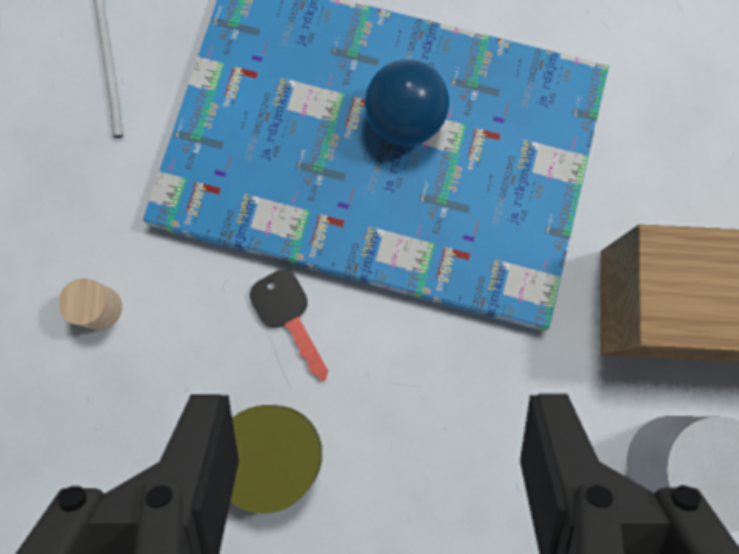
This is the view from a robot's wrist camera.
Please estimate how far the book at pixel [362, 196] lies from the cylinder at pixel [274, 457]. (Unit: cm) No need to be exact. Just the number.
13
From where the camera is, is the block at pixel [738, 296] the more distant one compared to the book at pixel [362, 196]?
No.
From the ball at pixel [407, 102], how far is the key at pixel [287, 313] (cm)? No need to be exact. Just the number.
11
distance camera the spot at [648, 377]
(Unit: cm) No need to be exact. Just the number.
35
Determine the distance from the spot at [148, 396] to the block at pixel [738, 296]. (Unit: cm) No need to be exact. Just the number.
27
